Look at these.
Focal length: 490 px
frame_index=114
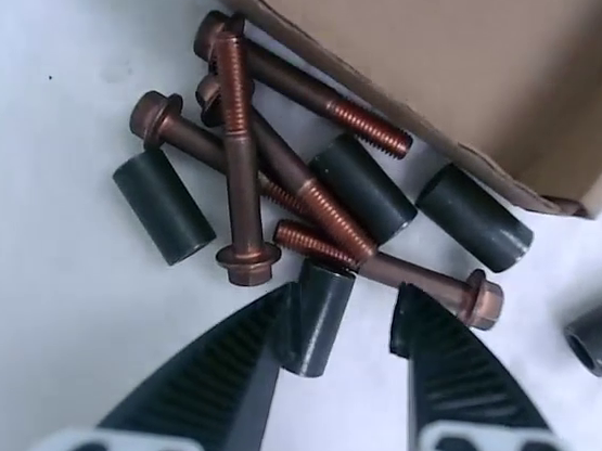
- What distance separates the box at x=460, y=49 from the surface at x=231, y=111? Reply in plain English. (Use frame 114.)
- In the real scene, the box at x=460, y=49 and the surface at x=231, y=111 are separated by 7.6 centimeters, point to point.
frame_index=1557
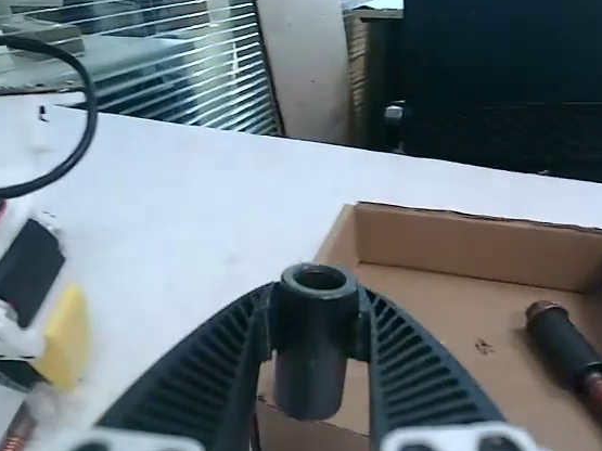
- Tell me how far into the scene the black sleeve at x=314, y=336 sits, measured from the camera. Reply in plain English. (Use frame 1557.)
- From where the picture was taken, the black sleeve at x=314, y=336 is about 11.6 centimeters away.
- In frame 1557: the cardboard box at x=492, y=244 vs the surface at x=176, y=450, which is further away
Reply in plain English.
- Of the cardboard box at x=492, y=244 and the surface at x=176, y=450, the more distant from the viewpoint is the cardboard box at x=492, y=244.
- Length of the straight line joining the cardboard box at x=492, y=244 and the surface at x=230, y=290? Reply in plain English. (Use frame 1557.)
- The vector from the cardboard box at x=492, y=244 to the surface at x=230, y=290 has a length of 14.8 centimeters.
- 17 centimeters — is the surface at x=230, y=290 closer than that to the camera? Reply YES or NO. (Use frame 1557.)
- NO
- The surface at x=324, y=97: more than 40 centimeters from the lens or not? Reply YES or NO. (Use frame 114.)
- NO
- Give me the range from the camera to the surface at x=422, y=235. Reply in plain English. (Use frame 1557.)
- The estimated depth of the surface at x=422, y=235 from the camera is 27.8 centimeters.
